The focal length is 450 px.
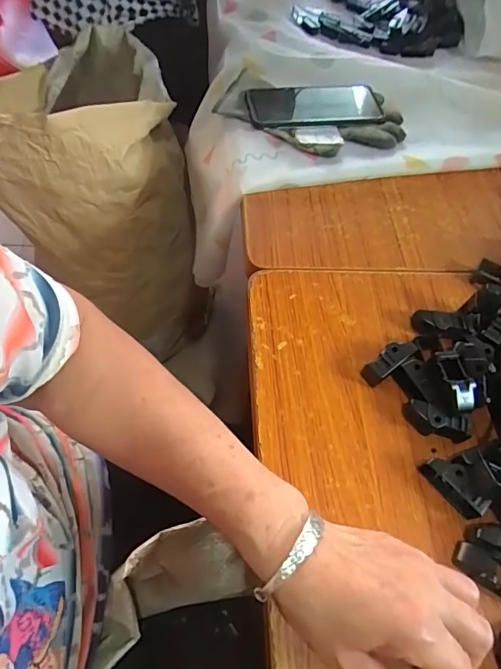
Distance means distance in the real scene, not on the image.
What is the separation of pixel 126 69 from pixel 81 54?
7.1 centimetres

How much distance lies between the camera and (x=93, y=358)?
310 millimetres

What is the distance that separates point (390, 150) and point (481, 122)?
147mm

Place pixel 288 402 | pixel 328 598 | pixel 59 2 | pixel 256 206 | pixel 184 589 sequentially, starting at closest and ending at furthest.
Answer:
pixel 328 598
pixel 288 402
pixel 184 589
pixel 256 206
pixel 59 2

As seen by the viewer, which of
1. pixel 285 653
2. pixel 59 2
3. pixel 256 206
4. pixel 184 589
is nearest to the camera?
pixel 285 653

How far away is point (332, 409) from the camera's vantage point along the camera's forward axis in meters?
0.373

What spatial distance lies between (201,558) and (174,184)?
1.713ft

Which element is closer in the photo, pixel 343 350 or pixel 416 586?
pixel 416 586

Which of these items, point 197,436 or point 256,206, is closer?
point 197,436

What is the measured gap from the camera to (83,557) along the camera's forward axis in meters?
0.390

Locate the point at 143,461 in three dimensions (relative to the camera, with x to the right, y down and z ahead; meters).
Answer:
(-0.072, 0.085, 0.304)

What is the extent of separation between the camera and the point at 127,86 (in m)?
0.755

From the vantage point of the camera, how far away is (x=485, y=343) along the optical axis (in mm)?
394

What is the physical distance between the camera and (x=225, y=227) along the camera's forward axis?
0.522m

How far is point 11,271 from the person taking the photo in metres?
0.255

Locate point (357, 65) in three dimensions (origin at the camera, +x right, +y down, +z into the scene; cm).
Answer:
(13.6, -34.2, 57.3)

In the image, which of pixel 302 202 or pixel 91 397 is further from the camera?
pixel 302 202

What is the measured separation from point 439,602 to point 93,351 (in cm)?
26.7

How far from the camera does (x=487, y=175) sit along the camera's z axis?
1.736ft

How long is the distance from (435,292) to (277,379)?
0.614 feet

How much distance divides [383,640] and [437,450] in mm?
159

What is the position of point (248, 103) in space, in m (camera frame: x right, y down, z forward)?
(-0.003, -0.282, 0.551)

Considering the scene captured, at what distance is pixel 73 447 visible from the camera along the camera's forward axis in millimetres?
420
